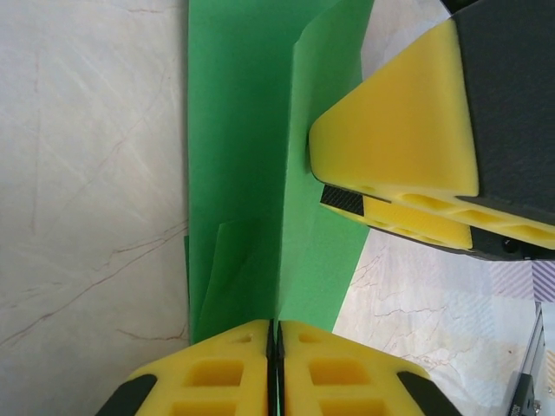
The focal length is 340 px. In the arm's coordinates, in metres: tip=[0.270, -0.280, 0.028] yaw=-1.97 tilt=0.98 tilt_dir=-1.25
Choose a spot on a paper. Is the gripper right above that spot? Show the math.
Paper: at (242, 130)
Where the gripper would land: (246, 331)
Offset right in the image: about -0.006 m
Offset up in the image: about 0.060 m
Image right, in the arm's axes = (cos(yaw), sin(yaw)) = (cos(-1.97), sin(-1.97)) = (-0.389, -0.921)
Image up, in the arm's axes = (-sin(yaw), cos(yaw)) = (0.921, -0.389)
Move = offset right * image right + offset up * image up = -0.006 * (-0.389, -0.921) + 0.060 * (0.921, -0.389) = (0.058, -0.018) m
Target = tip + move = (0.270, -0.280) + (0.058, -0.018) = (0.328, -0.298) m
Length of the move = sqrt(0.058^2 + (-0.018)^2) = 0.061 m
Lined up (within 0.02 m)? 0.061 >= 0.02, so no
